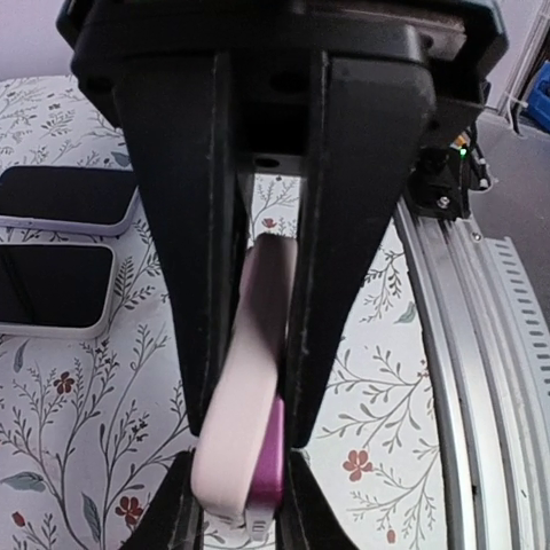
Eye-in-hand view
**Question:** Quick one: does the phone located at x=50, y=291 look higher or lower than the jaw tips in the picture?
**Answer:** In the picture, the phone located at x=50, y=291 appears higher than the jaw tips.

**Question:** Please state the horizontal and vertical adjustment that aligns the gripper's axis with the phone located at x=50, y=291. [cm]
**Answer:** Shift 13.0 cm left and 3.4 cm down.

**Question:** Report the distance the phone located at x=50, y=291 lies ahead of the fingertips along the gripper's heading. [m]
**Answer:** Something like 0.156 m.

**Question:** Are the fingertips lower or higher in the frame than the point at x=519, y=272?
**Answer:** In the frame, the fingertips appear lower than the point at x=519, y=272.

